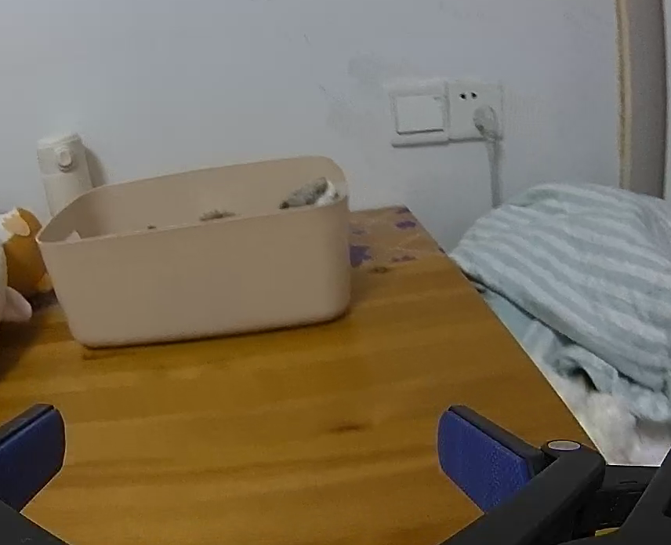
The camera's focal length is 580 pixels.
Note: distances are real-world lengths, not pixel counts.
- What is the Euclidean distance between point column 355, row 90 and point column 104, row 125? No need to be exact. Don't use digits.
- thirty-five centimetres
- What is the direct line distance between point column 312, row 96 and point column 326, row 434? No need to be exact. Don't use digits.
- fifty-one centimetres
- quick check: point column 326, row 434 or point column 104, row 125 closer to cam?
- point column 326, row 434
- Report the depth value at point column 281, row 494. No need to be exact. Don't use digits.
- thirty-five centimetres
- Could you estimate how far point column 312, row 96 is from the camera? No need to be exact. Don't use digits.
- seventy-seven centimetres
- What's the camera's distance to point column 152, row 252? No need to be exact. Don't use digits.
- forty-eight centimetres
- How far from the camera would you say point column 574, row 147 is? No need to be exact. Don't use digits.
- eighty-six centimetres
